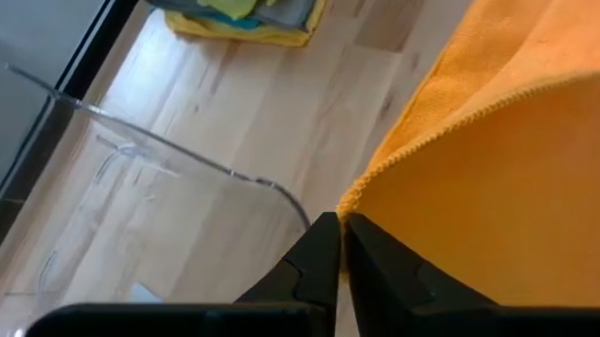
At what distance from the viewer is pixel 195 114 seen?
0.32 m

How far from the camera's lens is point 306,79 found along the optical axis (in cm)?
28.8

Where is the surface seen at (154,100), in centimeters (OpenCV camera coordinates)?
(-13.0, -6.1, 33.7)

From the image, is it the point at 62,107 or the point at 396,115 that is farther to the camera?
the point at 62,107

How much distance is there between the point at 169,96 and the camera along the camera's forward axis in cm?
33.2

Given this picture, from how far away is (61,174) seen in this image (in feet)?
1.14

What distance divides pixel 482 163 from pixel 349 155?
85 millimetres

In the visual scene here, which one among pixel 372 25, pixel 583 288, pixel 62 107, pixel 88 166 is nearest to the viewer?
pixel 583 288

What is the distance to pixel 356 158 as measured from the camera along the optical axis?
10.02 inches

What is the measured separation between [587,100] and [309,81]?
0.592 ft

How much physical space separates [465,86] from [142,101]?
27.1 cm

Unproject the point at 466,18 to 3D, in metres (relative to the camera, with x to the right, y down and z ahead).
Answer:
(0.117, -0.105, 0.255)

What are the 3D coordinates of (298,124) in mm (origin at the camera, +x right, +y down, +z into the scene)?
(-1, -33, 279)

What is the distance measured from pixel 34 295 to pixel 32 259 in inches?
1.23

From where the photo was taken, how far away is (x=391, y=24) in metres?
0.28

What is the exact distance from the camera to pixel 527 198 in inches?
7.94

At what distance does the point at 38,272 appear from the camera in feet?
1.05

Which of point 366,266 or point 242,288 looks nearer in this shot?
point 366,266

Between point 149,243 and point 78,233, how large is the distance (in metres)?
0.07

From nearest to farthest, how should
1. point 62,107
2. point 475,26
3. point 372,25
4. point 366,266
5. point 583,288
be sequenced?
point 366,266 < point 583,288 < point 475,26 < point 372,25 < point 62,107

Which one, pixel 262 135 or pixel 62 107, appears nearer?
pixel 262 135

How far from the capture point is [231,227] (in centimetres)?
27.1

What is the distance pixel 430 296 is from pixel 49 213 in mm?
369
